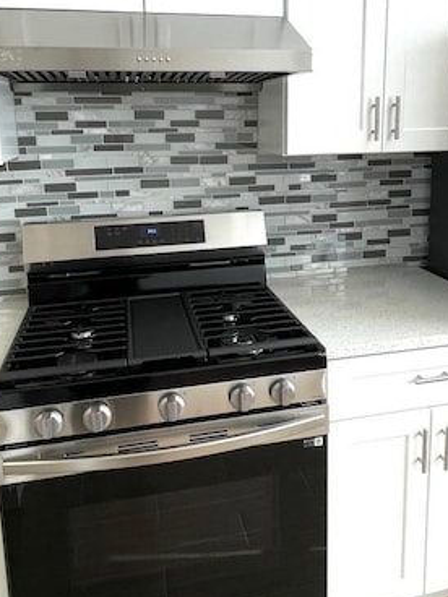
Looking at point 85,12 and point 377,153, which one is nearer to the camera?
point 85,12

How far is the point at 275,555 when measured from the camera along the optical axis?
5.43 ft

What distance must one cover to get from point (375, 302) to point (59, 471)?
1083mm

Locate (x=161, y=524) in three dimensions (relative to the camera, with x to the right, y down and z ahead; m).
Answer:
(-0.15, 0.55, 1.55)

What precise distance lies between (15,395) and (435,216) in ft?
5.39

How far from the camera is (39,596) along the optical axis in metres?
1.54

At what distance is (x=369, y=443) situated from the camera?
1.71 m

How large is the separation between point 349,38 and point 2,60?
1013mm

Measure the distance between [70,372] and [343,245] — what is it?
4.04ft

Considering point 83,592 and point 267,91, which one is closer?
point 83,592

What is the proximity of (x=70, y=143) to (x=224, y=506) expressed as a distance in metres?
1.21

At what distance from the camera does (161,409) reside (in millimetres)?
1458

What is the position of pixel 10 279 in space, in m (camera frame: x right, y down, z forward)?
(-0.72, -0.08, 2.03)

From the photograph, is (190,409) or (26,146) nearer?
(190,409)

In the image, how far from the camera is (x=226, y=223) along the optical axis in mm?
1997

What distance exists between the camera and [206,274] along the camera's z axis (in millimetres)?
2017

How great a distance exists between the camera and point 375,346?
1611 millimetres

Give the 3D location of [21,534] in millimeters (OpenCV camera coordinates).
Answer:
(-467, 537, 1487)

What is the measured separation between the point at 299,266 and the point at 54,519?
120 cm

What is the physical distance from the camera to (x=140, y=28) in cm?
148

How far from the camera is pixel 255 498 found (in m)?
1.60
